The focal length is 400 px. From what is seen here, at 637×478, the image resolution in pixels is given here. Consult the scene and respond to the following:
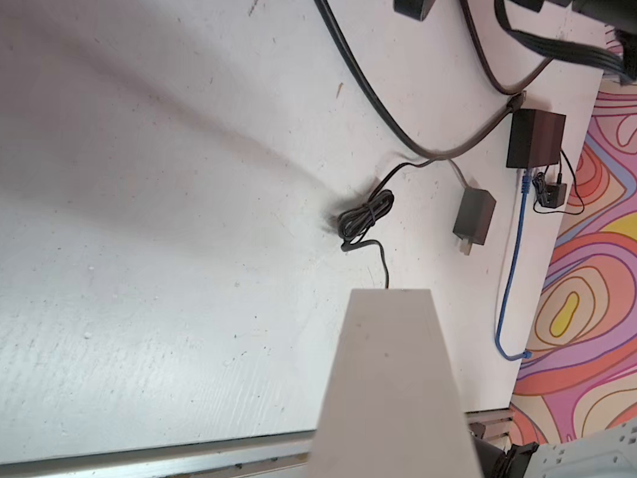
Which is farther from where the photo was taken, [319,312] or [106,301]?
[319,312]

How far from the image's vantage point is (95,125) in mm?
180

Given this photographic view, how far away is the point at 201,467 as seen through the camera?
241mm

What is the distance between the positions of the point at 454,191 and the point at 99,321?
321 mm

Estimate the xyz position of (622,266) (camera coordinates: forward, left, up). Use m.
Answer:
(0.694, -0.599, -0.049)

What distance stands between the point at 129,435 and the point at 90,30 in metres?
0.167

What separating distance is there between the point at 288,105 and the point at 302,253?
0.084 meters

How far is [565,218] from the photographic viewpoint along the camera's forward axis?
79.2 cm

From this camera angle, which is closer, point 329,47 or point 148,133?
point 148,133

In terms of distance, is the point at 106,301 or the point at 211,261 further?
the point at 211,261

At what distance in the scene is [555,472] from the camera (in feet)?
1.194

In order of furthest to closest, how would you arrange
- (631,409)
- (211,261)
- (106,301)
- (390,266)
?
(631,409)
(390,266)
(211,261)
(106,301)

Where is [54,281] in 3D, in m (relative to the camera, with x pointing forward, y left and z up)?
(0.179, 0.102, -0.017)

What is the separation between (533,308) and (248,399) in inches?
25.07

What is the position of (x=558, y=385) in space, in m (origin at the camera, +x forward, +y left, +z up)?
(0.708, -0.479, -0.273)

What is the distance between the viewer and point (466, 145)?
0.396 metres

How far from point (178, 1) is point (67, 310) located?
0.131 metres

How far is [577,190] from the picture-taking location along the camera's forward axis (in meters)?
0.794

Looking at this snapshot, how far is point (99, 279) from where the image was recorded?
0.621ft

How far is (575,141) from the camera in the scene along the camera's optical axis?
706 mm

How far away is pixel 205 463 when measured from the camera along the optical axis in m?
0.242

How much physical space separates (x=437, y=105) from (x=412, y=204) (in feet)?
0.275

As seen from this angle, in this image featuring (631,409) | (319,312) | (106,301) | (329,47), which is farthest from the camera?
(631,409)
